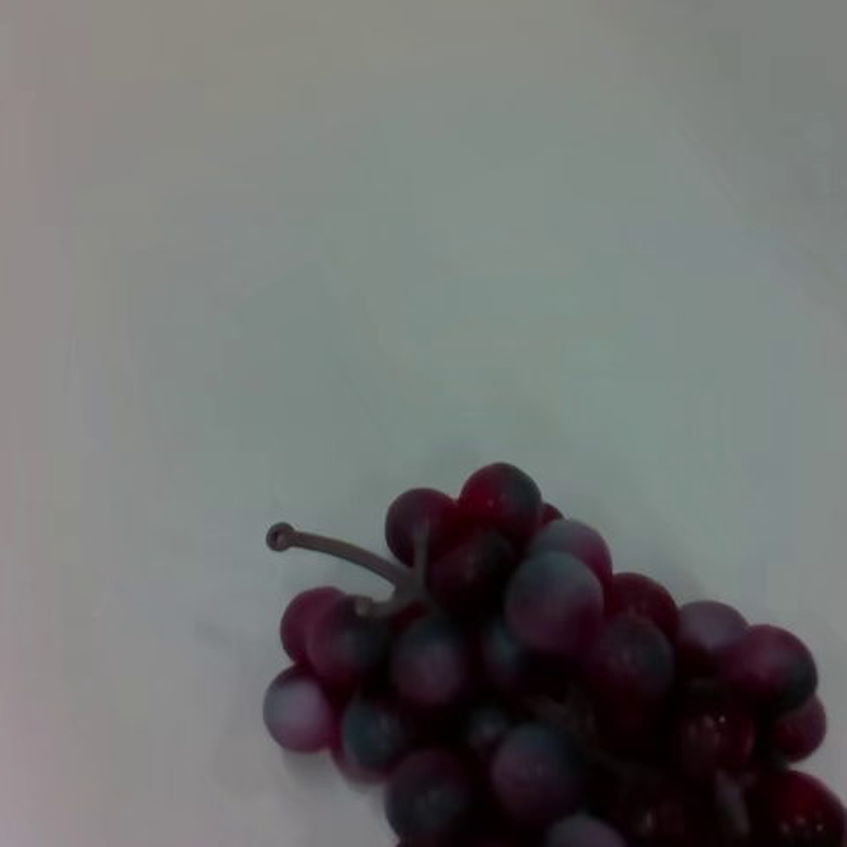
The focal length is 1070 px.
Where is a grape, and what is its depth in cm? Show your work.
Location: (554, 704)
Edge pixels: (286, 654), (810, 654)
Size in pixels = 810 − 286 = 524 px
Real size ≈ 10.5 cm
Distance from the camera = focal length × real size ÷ size in pixels = 1070 × 10.5 ÷ 524 = 21.4 cm
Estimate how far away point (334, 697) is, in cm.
21.6
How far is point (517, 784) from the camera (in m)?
0.19
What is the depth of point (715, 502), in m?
0.26
